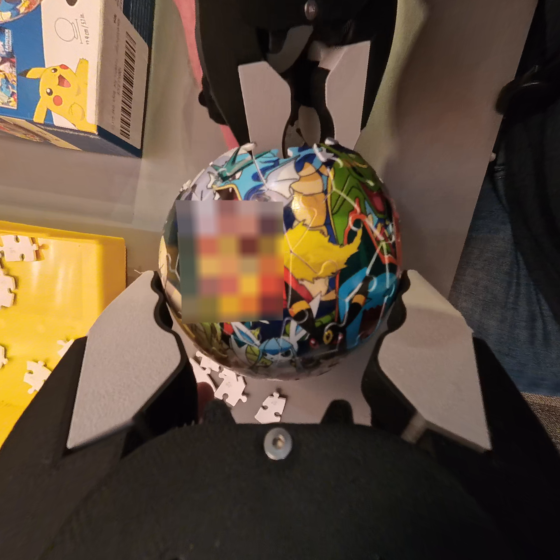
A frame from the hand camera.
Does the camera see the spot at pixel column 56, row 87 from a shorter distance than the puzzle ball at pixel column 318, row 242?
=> No
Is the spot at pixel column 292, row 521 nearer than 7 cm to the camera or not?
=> Yes
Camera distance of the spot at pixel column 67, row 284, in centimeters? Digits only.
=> 22.5
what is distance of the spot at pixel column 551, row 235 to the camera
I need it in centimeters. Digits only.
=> 18.5
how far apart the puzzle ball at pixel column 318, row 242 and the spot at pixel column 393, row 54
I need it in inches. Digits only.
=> 7.9
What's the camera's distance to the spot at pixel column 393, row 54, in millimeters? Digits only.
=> 177
